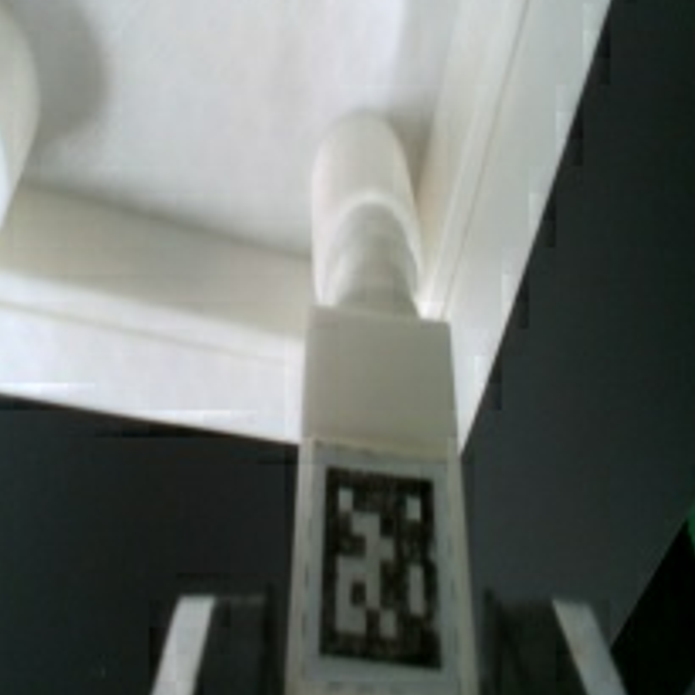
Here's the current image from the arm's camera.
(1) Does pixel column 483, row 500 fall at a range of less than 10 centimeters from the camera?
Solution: No
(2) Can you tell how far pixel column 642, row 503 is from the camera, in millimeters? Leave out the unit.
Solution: 263
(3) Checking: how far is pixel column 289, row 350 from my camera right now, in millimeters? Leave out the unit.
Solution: 169
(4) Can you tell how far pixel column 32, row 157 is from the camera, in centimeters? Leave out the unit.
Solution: 16
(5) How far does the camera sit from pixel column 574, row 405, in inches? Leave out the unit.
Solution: 9
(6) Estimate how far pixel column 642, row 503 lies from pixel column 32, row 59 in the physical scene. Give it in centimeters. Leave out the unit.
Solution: 27
